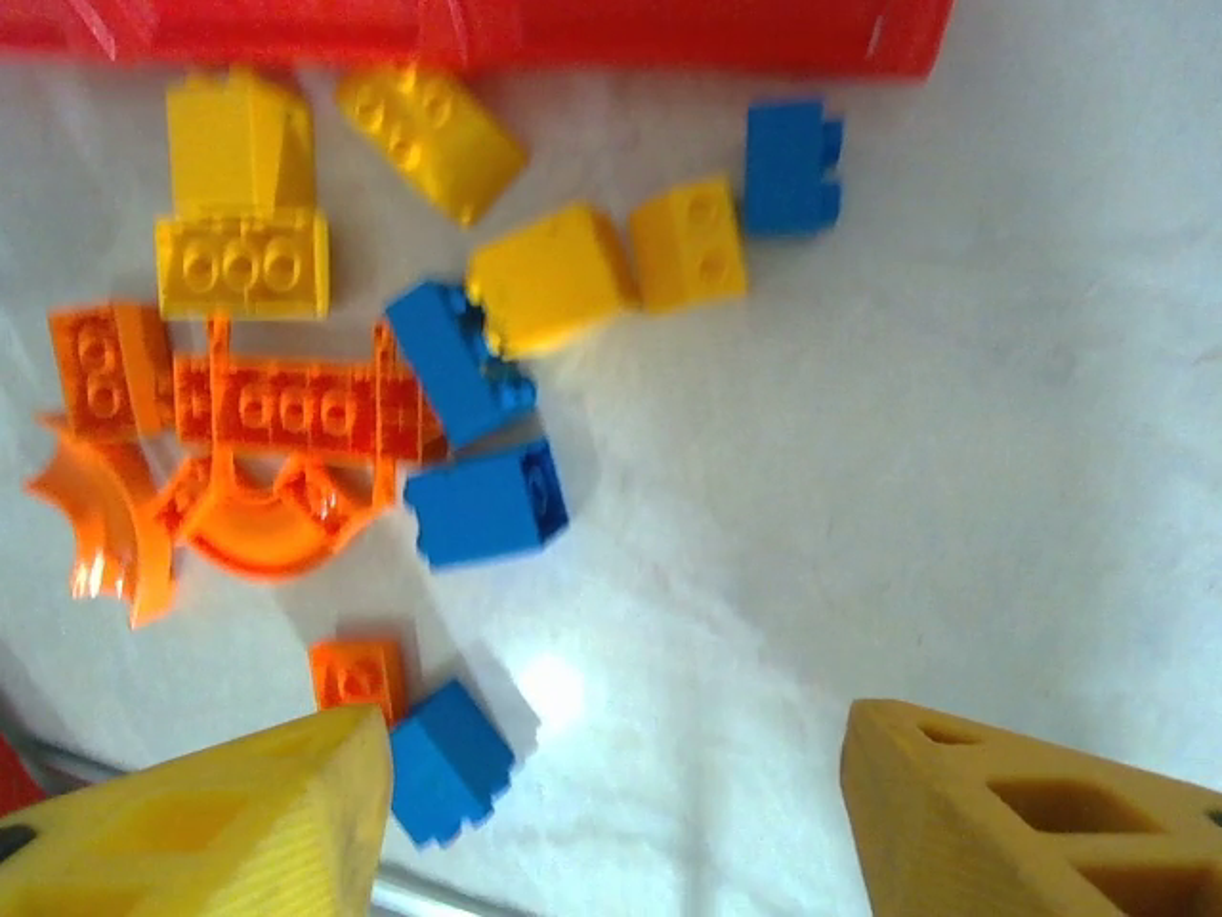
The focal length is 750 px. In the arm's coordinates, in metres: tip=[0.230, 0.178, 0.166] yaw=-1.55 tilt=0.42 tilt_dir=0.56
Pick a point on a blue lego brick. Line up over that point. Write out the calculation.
Blue lego brick: pixel (482, 392)
Spot straight below the gripper: (718, 520)
Offset right in the picture ~ -0.067 m
Offset up in the picture ~ 0.042 m
Picture right, in the arm's axes = (cos(yaw), sin(yaw)) = (cos(-1.55), sin(-1.55)) = (0.021, -1.000)
Picture up, in the arm's axes = (-sin(yaw), cos(yaw)) = (1.000, 0.021)
Move = offset right * picture right + offset up * picture up = -0.067 * (0.021, -1.000) + 0.042 * (1.000, 0.021) = (0.041, 0.068) m
Target = tip + move = (0.230, 0.178) + (0.041, 0.068) = (0.271, 0.246) m
Length of the move = sqrt(0.041**2 + 0.068**2) = 0.079 m
Lined up to begin with (within 0.02 m)? 0.079 >= 0.02, so no
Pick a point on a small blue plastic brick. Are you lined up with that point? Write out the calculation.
Small blue plastic brick: pixel (451, 755)
Spot straight below the gripper: (718, 520)
Offset right in the picture ~ -0.087 m
Offset up in the picture ~ -0.077 m
Picture right, in the arm's axes = (cos(yaw), sin(yaw)) = (cos(-1.55), sin(-1.55)) = (0.021, -1.000)
Picture up, in the arm's axes = (-sin(yaw), cos(yaw)) = (1.000, 0.021)
Move = offset right * picture right + offset up * picture up = -0.087 * (0.021, -1.000) + (-0.077) * (1.000, 0.021) = (-0.079, 0.085) m
Target = tip + move = (0.230, 0.178) + (-0.079, 0.085) = (0.151, 0.263) m
Length of the move = sqrt((-0.079)**2 + 0.085**2) = 0.116 m
Lined up (within 0.02 m)? 0.116 >= 0.02, so no
